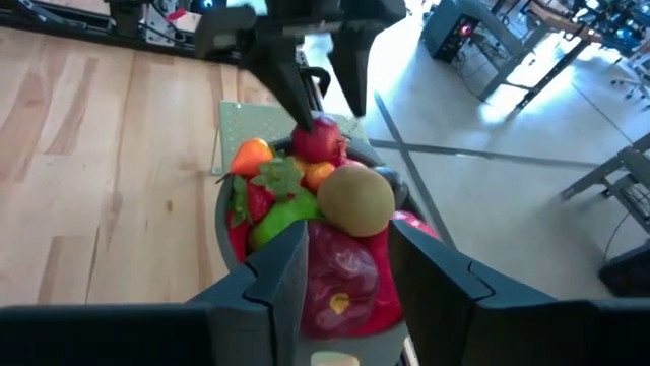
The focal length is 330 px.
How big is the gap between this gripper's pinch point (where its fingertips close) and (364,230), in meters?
0.12

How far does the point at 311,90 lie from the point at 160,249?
474mm

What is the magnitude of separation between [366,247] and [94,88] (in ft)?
1.84

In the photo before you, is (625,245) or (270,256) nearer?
(270,256)

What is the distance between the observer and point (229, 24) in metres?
0.22

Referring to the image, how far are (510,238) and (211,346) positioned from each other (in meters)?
2.37

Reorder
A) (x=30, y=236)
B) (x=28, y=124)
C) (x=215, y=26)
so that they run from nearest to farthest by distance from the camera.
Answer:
(x=215, y=26) < (x=30, y=236) < (x=28, y=124)

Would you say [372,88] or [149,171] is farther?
[372,88]

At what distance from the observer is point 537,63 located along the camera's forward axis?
3.54 meters

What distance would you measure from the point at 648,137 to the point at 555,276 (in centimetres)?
121.2

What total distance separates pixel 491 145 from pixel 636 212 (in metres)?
1.10

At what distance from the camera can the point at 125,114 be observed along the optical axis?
21.32 inches

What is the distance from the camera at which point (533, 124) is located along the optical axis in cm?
324.4

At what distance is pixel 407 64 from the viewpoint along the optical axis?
3093mm

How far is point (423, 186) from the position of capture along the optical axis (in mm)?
2081

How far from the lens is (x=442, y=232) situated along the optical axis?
1.89m

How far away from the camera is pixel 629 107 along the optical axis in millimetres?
4625

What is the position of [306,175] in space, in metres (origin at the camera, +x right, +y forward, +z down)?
(-0.015, 0.293, -0.006)

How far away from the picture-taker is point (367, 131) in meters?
2.24

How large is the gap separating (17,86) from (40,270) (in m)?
0.32

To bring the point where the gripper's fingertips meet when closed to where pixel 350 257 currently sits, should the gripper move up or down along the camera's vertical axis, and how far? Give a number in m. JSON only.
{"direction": "down", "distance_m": 0.028}

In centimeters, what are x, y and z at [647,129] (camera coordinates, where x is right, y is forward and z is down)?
(423.6, 428.2, -67.8)

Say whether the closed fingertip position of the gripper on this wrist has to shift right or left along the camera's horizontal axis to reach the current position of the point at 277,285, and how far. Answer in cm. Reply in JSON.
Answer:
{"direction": "left", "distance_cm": 2.0}

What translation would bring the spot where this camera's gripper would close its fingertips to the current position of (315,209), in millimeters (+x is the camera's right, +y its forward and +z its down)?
(-17, 167, 5)

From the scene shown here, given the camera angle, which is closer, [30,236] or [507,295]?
[507,295]

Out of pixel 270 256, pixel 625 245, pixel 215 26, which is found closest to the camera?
pixel 270 256

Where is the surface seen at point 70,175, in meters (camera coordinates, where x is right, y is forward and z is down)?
(-0.345, 0.446, -0.009)
